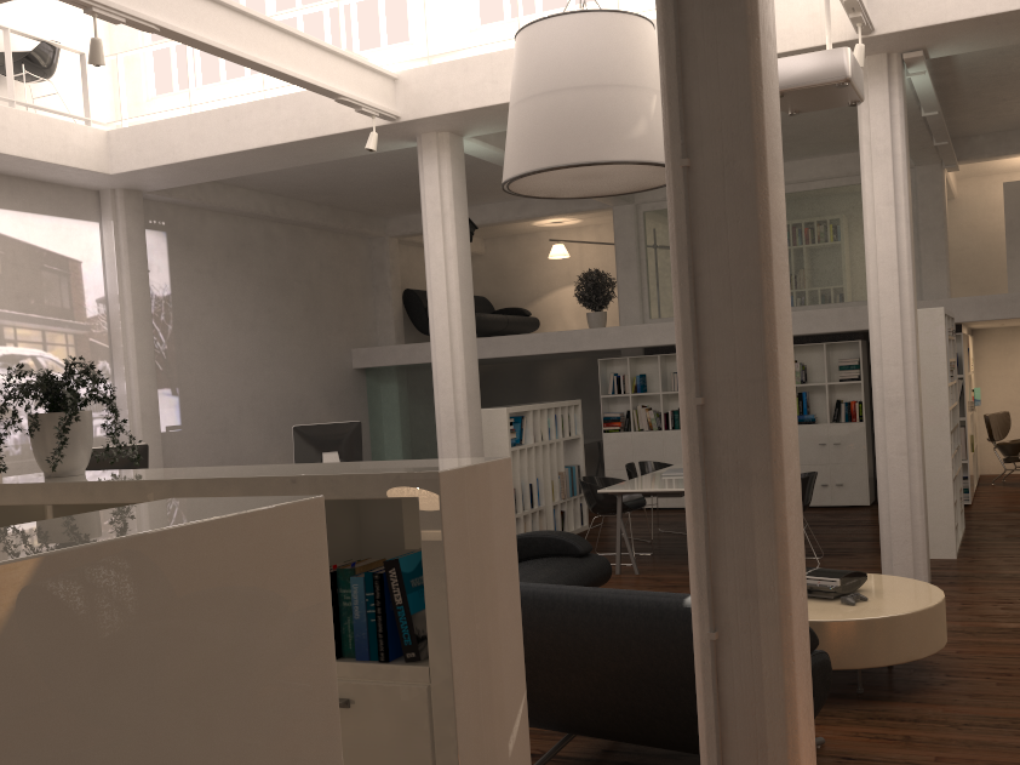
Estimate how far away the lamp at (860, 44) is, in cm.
892.3
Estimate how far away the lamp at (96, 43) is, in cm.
760.7
